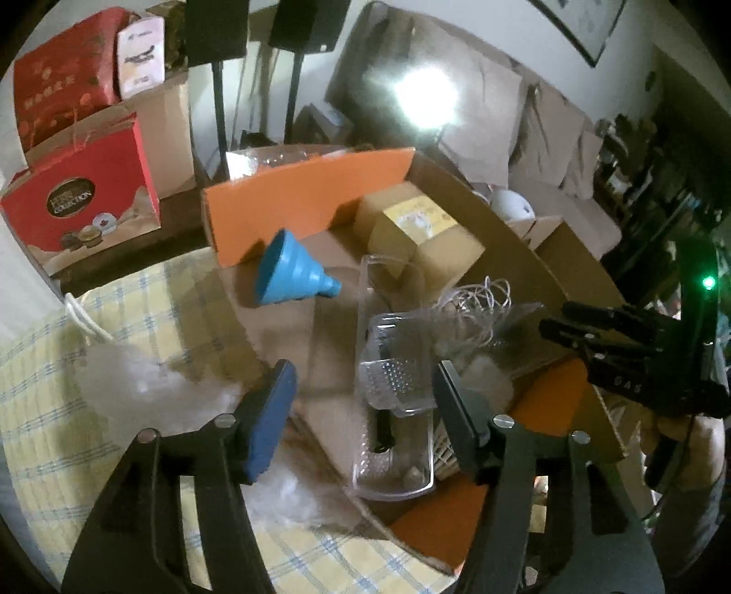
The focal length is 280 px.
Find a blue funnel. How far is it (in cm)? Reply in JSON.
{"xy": [293, 270], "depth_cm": 21.5}
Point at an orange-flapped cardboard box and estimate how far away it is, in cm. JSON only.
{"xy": [311, 192], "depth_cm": 25.0}
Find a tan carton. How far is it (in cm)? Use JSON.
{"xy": [421, 233], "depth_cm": 25.4}
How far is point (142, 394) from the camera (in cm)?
11.4
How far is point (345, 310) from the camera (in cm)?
26.0
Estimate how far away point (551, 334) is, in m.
0.189
